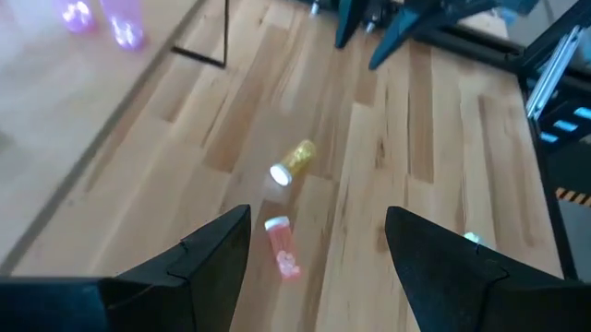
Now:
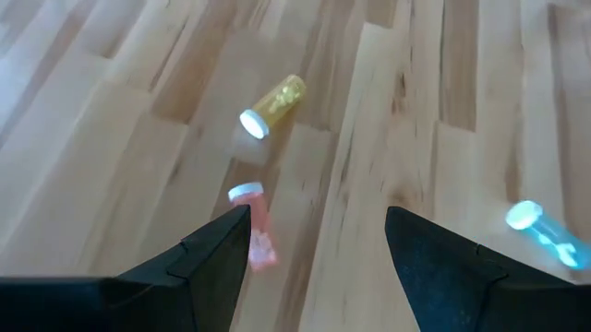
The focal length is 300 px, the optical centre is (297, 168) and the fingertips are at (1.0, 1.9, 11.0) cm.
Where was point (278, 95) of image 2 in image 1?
[295, 154]
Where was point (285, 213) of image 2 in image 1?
[303, 239]
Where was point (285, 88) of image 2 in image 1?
[301, 149]
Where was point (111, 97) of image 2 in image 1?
[173, 151]
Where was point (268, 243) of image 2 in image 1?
[293, 261]
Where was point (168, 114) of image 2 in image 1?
[216, 165]
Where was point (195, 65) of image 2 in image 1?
[234, 130]
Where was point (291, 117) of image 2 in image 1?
[304, 170]
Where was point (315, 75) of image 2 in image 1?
[321, 139]
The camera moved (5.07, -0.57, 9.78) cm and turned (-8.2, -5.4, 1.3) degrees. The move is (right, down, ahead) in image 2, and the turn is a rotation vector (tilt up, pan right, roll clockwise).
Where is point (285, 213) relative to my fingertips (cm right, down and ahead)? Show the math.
In image 1: (303, 239)
Lens distortion: small
Without the rotation = (303, 239) rotated by (8.2, 5.4, -1.3) degrees = (332, 195)
Disparity in x = 332 − 285 = 47 px
Pixels from centre = 332 − 297 = 35 px
Depth = (focal length × move right − pixels from centre × move ahead) ÷ disparity = (300 × 5.07 − 35 × 9.78) ÷ 47 = (1521 − 342.3) ÷ 47 = 1178.7 ÷ 47 = 25.1 cm
Right of the camera = (x − centre x) × depth ÷ focal length = (285 − 297) × 25.1 ÷ 300 = -1.0 cm
Down from the camera = (y − centre y) × depth ÷ focal length = (213 − 168) × 25.1 ÷ 300 = 3.8 cm
From the fingertips = (right, down, depth) − fingertips = (-1.0, 3.8, 25.1) − (1.0, 1.9, 11.0) = (-2.0, 1.9, 14.1) cm
If I closed now, would that point be between the fingertips? no
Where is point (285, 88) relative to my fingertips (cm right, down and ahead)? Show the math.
In image 1: (301, 149)
Lens distortion: small
Without the rotation = (301, 149) rotated by (8.2, 5.4, -1.3) degrees = (329, 105)
Disparity in x = 329 − 285 = 44 px
Pixels from centre = 329 − 297 = 32 px
Depth = (focal length × move right − pixels from centre × move ahead) ÷ disparity = (300 × 5.07 − 32 × 9.78) ÷ 44 = (1521 − 312.96) ÷ 44 = 1208.04 ÷ 44 = 27.5 cm
Right of the camera = (x − centre x) × depth ÷ focal length = (285 − 297) × 27.5 ÷ 300 = -1.1 cm
Down from the camera = (y − centre y) × depth ÷ focal length = (88 − 168) × 27.5 ÷ 300 = -7.3 cm
From the fingertips = (right, down, depth) − fingertips = (-1.1, -7.3, 27.5) − (1.0, 1.9, 11.0) = (-2.1, -9.2, 16.5) cm
If I closed now, would that point be between the fingertips? no
